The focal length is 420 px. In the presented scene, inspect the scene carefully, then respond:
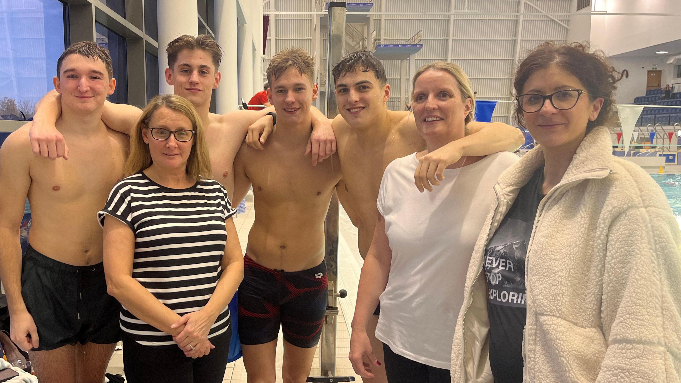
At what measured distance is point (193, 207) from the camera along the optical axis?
1.82m

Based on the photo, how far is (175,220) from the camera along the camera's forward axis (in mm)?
1747

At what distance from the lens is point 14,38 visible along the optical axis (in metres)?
3.35

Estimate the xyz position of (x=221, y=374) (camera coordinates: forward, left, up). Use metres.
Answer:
(1.97, 0.55, -0.85)

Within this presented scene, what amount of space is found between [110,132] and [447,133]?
1.72 metres

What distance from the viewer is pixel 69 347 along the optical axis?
2129 mm

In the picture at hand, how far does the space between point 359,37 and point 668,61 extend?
1478cm

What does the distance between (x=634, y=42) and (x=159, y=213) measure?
906 inches

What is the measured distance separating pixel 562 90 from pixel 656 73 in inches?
970

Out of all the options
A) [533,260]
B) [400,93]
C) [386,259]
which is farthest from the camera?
[400,93]

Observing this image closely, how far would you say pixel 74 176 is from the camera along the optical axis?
6.78 ft

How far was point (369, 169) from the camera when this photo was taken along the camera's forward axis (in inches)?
94.3

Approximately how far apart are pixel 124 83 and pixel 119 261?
16.2 ft

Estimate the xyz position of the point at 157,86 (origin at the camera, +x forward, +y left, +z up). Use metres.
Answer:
(7.57, 3.27, 1.87)

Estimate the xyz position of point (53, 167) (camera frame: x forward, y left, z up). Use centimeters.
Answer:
(203, 137, 12)

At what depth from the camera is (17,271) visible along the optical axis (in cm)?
201

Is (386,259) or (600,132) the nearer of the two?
(600,132)

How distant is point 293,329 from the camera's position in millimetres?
2598

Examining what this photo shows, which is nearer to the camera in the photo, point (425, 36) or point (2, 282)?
point (2, 282)

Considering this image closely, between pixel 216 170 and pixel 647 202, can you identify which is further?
pixel 216 170

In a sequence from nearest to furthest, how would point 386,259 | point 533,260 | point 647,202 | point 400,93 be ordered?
point 647,202 < point 533,260 < point 386,259 < point 400,93

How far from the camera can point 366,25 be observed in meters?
24.0

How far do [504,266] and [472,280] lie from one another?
0.35 feet
